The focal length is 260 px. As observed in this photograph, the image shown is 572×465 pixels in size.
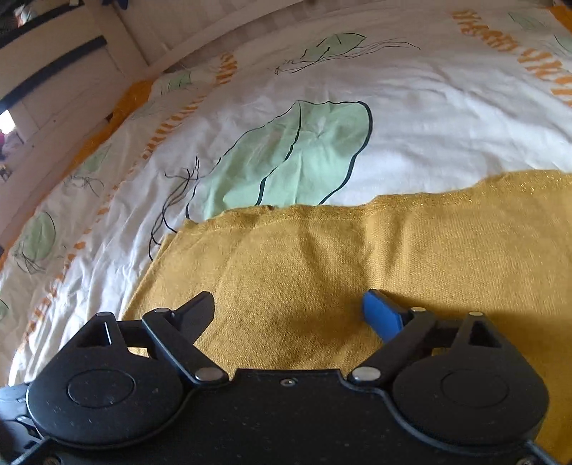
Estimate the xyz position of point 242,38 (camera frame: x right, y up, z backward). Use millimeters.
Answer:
(-188, 798, -871)

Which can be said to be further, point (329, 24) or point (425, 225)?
point (329, 24)

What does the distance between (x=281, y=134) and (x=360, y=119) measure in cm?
12.3

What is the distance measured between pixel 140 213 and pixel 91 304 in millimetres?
159

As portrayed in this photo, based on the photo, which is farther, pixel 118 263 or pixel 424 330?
pixel 118 263

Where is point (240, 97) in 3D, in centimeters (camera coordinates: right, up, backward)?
(-11.7, 32.3, -57.4)

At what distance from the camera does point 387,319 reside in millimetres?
100

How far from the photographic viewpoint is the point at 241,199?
28.1 centimetres

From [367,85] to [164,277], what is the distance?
365 millimetres

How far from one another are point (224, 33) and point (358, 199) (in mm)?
1052

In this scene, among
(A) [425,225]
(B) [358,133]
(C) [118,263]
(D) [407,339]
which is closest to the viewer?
(D) [407,339]

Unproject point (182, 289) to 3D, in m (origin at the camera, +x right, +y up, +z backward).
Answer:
(-0.087, -0.047, -0.203)

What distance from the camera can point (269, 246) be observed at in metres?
0.190

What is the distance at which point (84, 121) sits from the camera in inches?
30.67

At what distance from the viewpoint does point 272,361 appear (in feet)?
0.434

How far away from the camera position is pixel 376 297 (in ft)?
0.394

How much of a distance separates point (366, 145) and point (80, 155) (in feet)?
3.344

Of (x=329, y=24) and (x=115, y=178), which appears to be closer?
(x=115, y=178)

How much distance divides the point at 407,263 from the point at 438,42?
55.2 centimetres

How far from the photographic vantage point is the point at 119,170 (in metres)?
0.591

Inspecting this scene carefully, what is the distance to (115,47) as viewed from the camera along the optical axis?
839 millimetres

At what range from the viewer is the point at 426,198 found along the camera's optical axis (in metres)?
0.158

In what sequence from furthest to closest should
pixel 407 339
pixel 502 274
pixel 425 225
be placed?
pixel 425 225 → pixel 502 274 → pixel 407 339
